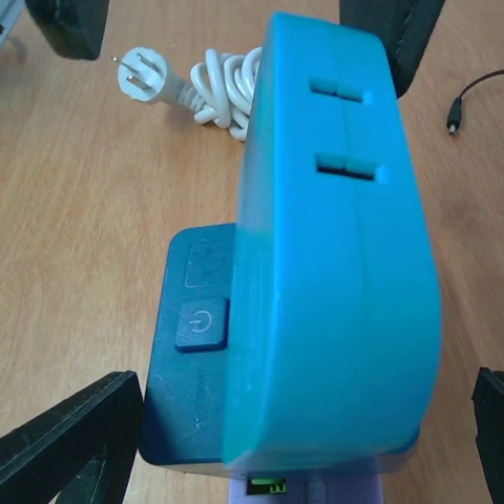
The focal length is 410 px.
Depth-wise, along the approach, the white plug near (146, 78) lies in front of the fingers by 212 mm.
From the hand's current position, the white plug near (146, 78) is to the left.
